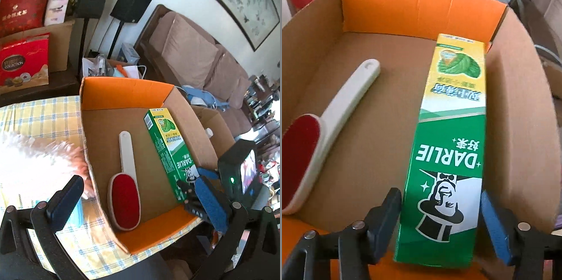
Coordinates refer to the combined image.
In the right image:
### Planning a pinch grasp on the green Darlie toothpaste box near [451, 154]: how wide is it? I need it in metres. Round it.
~0.05 metres.

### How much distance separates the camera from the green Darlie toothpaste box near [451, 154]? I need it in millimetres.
~126 millimetres.

